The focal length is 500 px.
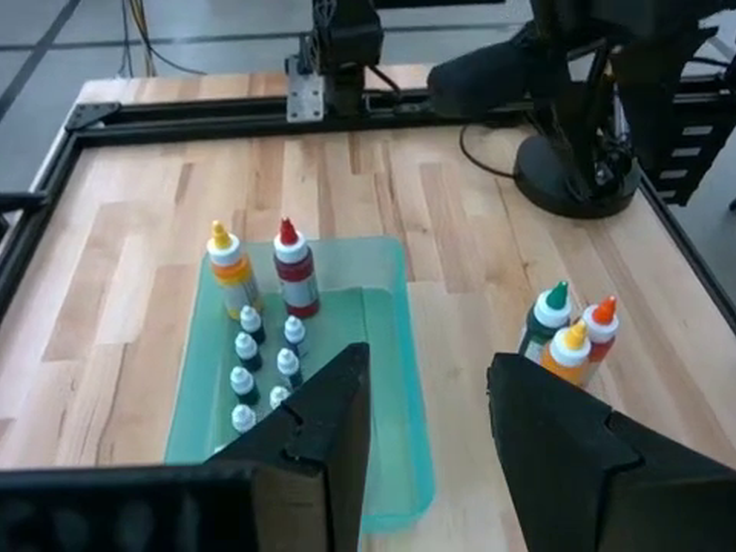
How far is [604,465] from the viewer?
59 millimetres

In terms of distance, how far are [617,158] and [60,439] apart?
63.8 centimetres

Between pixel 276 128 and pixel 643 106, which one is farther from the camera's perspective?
pixel 276 128

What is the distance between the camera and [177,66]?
255.4 cm

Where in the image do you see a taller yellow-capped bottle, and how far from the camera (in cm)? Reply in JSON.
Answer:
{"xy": [226, 269], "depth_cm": 44.0}

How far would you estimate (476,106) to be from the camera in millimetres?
251

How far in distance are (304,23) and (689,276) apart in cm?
284.2

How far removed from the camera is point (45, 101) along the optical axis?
2387 millimetres

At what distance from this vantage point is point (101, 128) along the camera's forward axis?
69.8 centimetres

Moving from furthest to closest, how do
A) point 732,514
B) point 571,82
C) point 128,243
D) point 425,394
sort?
point 128,243 > point 425,394 > point 571,82 > point 732,514

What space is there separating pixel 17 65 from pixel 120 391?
2927 mm

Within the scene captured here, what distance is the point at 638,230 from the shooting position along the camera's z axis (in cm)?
56.7

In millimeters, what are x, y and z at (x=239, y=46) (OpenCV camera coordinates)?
(-684, -1230, 2698)

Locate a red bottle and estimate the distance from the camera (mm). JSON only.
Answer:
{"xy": [295, 269], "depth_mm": 446}

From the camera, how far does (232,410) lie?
0.44m

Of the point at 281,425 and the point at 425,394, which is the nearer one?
the point at 281,425

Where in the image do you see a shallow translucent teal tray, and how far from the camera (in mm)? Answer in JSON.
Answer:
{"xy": [387, 331], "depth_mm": 488}

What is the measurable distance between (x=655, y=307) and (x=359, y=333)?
12.01 inches

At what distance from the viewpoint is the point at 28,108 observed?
7.710 feet

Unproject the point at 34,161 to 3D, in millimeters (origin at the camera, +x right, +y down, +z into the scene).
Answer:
(-1366, -468, 2088)
